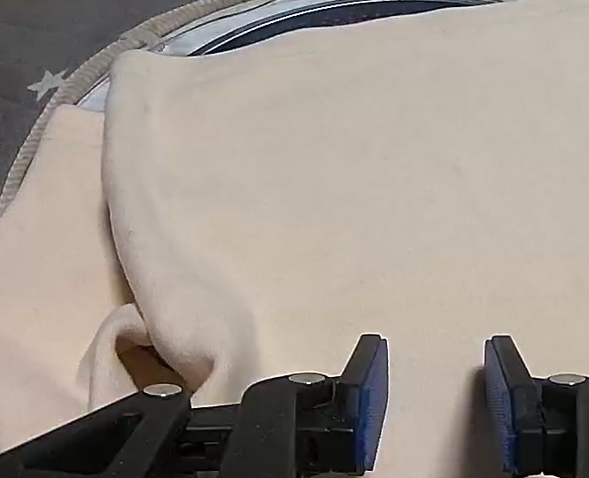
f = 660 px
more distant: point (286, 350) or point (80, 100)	point (80, 100)
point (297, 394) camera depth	10.6 centimeters
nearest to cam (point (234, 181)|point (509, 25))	point (234, 181)
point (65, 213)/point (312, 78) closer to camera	point (65, 213)
